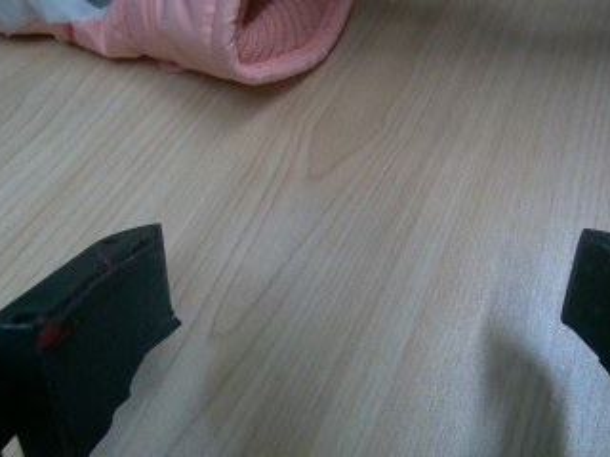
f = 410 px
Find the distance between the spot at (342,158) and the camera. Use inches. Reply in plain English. From the viewpoint of this photo, the spot at (342,158) is 5.5 inches away.
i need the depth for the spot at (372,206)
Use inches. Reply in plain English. The estimated depth of the spot at (372,206) from the camera is 5.1 inches.
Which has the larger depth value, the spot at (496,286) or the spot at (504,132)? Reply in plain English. In this photo, of the spot at (496,286) and the spot at (504,132), the more distant one is the spot at (504,132).
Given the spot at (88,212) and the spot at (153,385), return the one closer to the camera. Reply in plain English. Weighing the spot at (88,212) against the spot at (153,385) for camera distance, the nearer is the spot at (153,385).
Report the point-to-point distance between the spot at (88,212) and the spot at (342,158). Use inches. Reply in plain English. As the crow flies, the spot at (88,212) to the spot at (342,158) is 3.4 inches.
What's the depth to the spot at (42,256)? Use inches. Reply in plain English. The estimated depth of the spot at (42,256) from the camera is 5.2 inches.
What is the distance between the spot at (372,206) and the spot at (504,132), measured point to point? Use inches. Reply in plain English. From the spot at (372,206) to the spot at (504,132) it is 2.2 inches.
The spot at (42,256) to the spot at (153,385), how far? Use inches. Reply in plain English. The spot at (42,256) and the spot at (153,385) are 2.3 inches apart.
